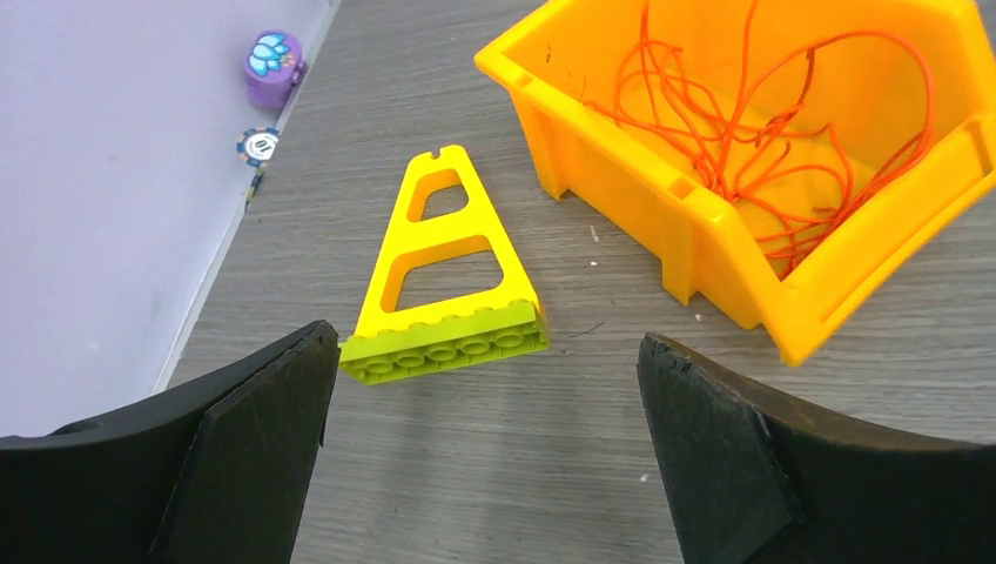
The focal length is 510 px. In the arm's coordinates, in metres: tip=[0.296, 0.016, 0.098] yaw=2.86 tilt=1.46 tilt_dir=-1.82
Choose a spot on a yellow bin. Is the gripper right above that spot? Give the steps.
Yellow bin: at (554, 58)
Where the gripper would land: (546, 431)
Offset right in the image ≈ 0.028 m
Offset up in the image ≈ 0.161 m
Image right, in the arm's axes = (cos(yaw), sin(yaw)) = (cos(2.86), sin(2.86)) = (-0.961, 0.278)
Image up, in the arm's axes = (-sin(yaw), cos(yaw)) = (-0.278, -0.961)
Move = offset right × image right + offset up × image up = 0.028 × (-0.961, 0.278) + 0.161 × (-0.278, -0.961) = (-0.072, -0.147) m
Target = tip + move = (0.296, 0.016) + (-0.072, -0.147) = (0.224, -0.131) m
Distance to move = √((-0.072)² + (-0.147)²) = 0.164 m
Lined up (within 0.02 m)? 0.164 ≥ 0.02, so no
